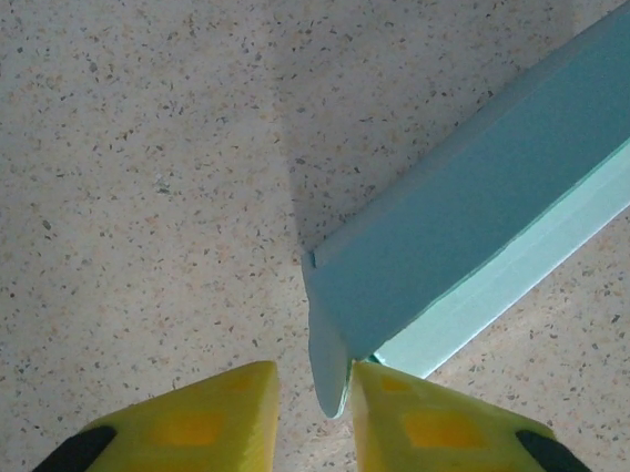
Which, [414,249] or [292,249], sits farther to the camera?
[292,249]

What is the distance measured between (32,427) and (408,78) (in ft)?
0.882

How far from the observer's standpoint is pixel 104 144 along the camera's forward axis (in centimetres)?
22.0

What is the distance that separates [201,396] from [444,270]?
5.9 cm

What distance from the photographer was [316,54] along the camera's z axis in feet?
0.722

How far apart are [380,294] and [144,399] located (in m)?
0.178

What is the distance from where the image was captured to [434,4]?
0.220m

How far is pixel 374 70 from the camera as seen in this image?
0.725 ft

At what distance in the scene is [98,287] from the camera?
22.3 cm

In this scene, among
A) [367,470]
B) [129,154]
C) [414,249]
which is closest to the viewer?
[367,470]

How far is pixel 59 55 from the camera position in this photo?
0.714 feet

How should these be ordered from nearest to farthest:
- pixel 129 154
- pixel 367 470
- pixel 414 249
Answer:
pixel 367 470 < pixel 414 249 < pixel 129 154

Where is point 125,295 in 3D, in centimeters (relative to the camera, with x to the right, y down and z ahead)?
(-9.9, 3.1, 22.4)

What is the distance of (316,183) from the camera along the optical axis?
22.3 cm

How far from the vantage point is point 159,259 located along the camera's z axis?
0.732 ft

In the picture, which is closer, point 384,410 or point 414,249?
point 384,410

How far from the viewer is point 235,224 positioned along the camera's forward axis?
0.223m

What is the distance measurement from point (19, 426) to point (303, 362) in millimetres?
154

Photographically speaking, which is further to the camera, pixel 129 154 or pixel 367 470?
pixel 129 154

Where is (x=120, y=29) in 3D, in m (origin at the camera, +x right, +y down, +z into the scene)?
(-0.101, -0.107, 0.217)

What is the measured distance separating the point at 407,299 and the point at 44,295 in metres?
0.205

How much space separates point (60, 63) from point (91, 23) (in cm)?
2.6

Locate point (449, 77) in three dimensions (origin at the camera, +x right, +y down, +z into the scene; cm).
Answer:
(7.0, -8.2, 22.2)
